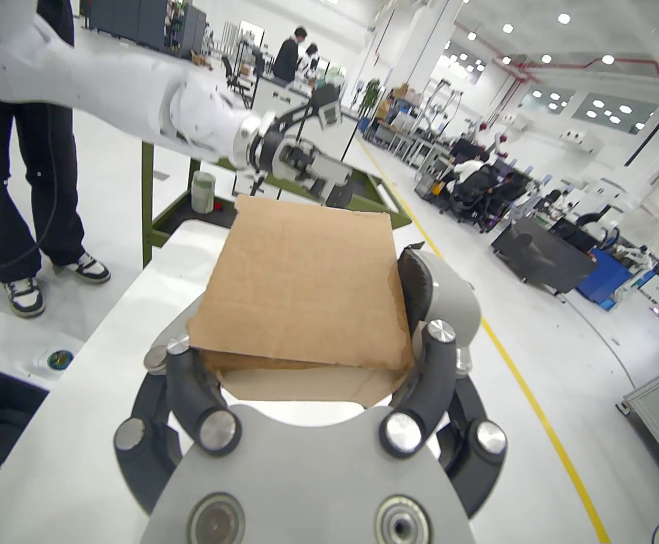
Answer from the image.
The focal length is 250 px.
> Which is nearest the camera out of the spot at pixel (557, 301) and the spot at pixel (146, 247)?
spot at pixel (146, 247)
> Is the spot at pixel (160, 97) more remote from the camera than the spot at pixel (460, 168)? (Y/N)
N
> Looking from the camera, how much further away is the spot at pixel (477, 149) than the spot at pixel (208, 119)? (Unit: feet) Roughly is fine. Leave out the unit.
13
